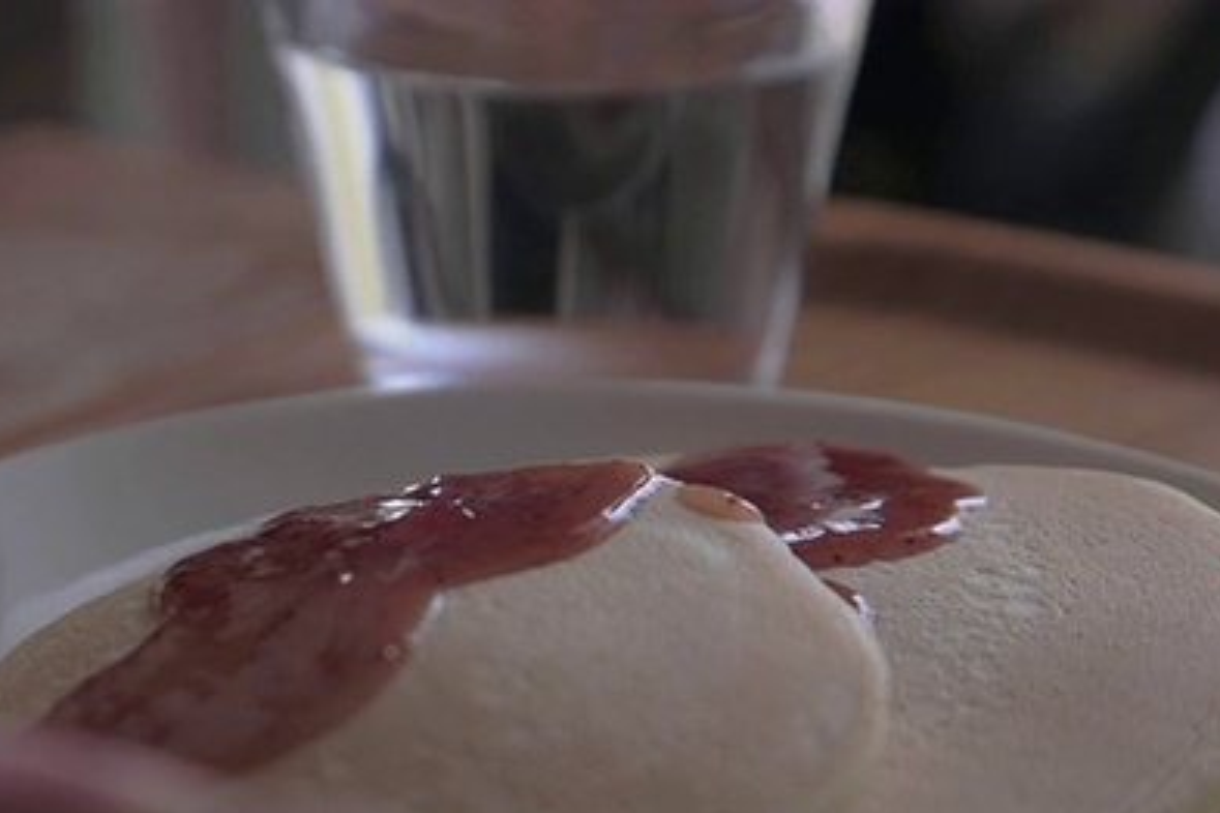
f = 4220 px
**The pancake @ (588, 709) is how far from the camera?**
The camera is 17.0 inches from the pancake @ (588, 709).

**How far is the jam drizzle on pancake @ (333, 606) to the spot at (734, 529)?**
My estimate is 1.9 inches.

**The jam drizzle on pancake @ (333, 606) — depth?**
17.6 inches from the camera.

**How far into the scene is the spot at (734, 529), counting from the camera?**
18.2 inches from the camera.

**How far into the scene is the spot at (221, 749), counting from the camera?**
17.0 inches from the camera.

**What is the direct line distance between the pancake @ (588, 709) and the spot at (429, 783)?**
My estimate is 0.7 inches.

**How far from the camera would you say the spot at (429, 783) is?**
The depth is 16.8 inches.

